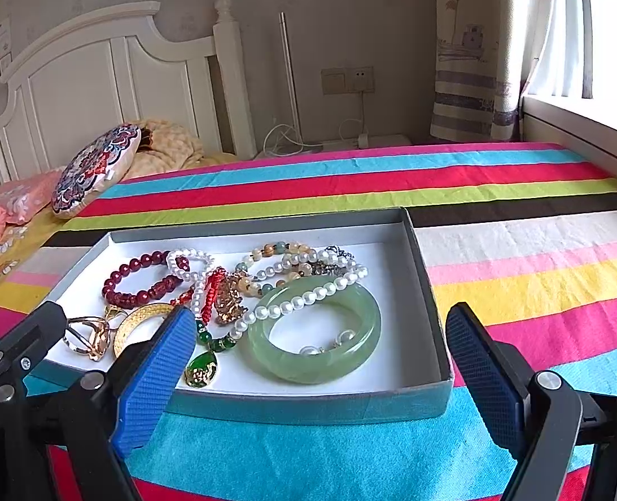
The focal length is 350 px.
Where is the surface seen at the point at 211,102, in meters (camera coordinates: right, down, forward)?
(-0.344, -0.509, 1.111)

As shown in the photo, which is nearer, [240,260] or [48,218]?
[240,260]

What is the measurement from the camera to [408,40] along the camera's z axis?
3.154 feet

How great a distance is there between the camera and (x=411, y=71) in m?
1.017

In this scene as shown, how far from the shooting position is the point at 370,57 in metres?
1.008

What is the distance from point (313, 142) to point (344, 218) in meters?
0.938

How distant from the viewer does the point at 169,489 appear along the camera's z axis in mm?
132

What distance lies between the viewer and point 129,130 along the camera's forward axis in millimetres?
946

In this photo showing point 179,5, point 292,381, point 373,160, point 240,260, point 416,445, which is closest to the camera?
point 416,445

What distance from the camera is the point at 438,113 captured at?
0.835m

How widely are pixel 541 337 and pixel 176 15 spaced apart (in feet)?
4.403

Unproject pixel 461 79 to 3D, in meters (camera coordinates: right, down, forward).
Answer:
(0.385, -0.424, 0.740)

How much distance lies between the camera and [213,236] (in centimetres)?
30.7

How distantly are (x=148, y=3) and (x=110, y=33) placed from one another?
199 millimetres

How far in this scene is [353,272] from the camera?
0.216 metres

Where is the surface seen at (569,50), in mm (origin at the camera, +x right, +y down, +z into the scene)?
(562, -415, 496)

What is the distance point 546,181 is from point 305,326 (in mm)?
350

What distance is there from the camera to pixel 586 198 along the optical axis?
0.998 ft

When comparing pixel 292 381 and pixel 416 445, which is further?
pixel 292 381

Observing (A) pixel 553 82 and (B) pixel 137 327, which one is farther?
(A) pixel 553 82

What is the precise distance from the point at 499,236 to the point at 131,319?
1.007ft

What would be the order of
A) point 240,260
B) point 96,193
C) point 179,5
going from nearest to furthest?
1. point 240,260
2. point 96,193
3. point 179,5

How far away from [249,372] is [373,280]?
0.111 meters
